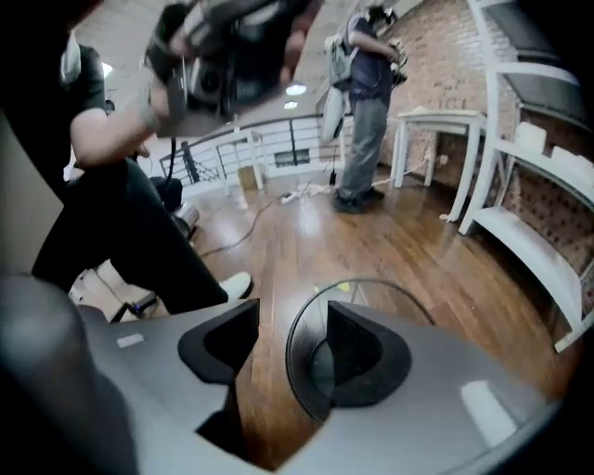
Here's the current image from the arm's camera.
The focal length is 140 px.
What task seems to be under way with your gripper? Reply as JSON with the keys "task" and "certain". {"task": "possibly gripping or moving a round, see-through object with a dark rim", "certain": false}
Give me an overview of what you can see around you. I see a room with a wooden floor, a brick wall and white furniture, including a shelf unit on the right. Someone in dark trousers is close by on the left with a device in their hands, and another person wearing a backpack stands farther back. My gripper's jaws are at the bottom of the view, next to a round, see-through object with a dark rim.
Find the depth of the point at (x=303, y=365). 311 mm from the camera.
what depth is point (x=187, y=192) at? Point (x=187, y=192) sits about 2457 mm away.
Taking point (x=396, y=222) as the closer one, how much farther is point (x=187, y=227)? 181 mm, approximately.
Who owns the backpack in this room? I can't tell from a photo who owns the backpack.
